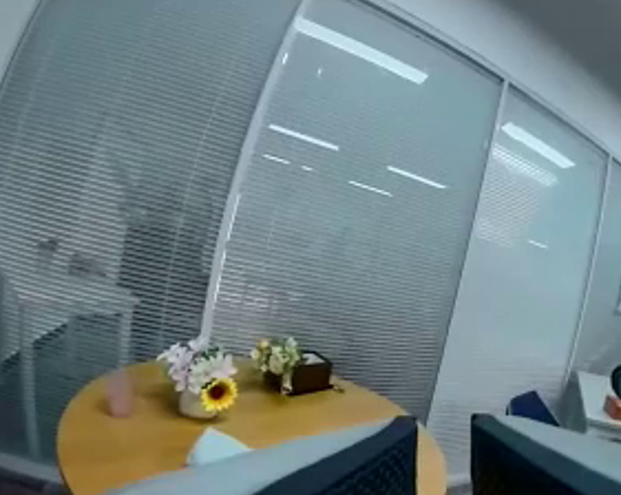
the spot at pixel (597,416) depth (centimeters): 102
range the spot at pixel (516,60) to the spot at pixel (471,54) (centimeters): 38
the spot at pixel (487,60) camera distance (centimeters): 152
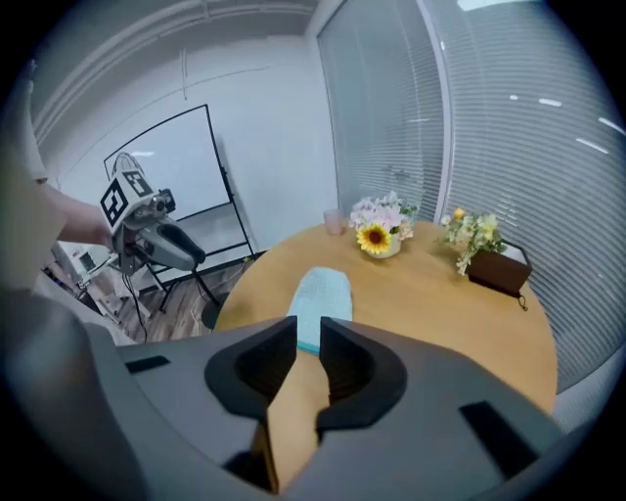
the spot at pixel (291,225) depth (centimeters): 188
range the spot at pixel (206,170) to the spot at pixel (199,312) (centimeters): 138
the spot at pixel (365,268) camera distance (centimeters): 43
